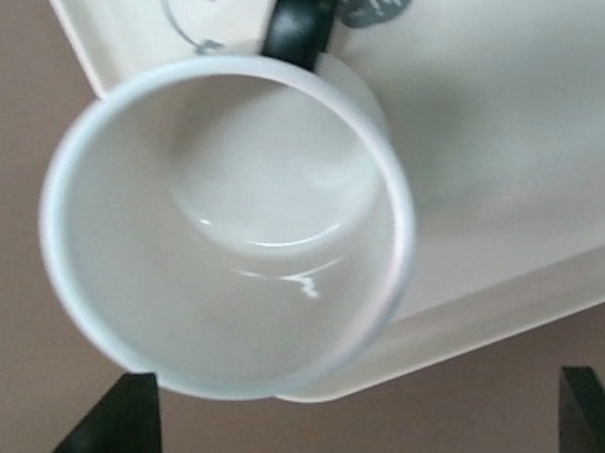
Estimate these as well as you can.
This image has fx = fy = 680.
Measured from the fingertips in the gripper frame, the cup at column 228, row 216 lies 5.9 cm left, 1.9 cm up and 10.1 cm forward.
